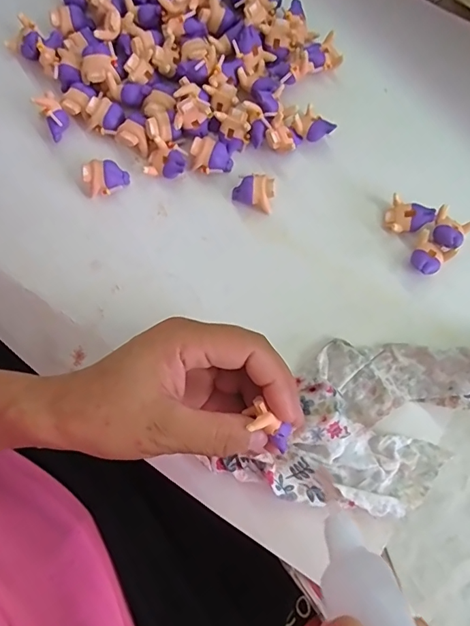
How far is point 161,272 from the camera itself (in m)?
0.318

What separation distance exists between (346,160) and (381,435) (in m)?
0.193

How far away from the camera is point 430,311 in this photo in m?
0.309

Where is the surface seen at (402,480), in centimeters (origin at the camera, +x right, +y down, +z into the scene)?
(10.5, 10.5, 28.9)

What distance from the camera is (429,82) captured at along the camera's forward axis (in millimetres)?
344

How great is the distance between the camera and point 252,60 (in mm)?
334

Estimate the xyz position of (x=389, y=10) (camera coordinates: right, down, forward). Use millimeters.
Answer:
(121, -237, 360)

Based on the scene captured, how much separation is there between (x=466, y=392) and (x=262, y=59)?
271 mm

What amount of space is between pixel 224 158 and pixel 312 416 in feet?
0.611

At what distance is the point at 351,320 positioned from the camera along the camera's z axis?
12.13 inches

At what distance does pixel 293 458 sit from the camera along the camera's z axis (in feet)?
0.910

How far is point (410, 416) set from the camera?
0.965ft

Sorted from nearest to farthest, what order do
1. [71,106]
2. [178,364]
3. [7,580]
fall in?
1. [178,364]
2. [7,580]
3. [71,106]

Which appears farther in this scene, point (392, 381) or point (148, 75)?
point (148, 75)

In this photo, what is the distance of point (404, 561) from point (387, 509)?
0.118 ft

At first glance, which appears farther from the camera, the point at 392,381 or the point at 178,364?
the point at 392,381

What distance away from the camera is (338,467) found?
0.927 ft

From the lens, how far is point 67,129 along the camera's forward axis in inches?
13.09

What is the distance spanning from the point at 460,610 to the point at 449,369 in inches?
5.66

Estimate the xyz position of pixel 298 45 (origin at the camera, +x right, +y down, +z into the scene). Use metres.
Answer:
(0.047, -0.197, 0.340)

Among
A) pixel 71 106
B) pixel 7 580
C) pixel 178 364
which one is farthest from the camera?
pixel 71 106

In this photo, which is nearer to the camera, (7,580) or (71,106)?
(7,580)

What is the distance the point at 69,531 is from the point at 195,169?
0.272 m
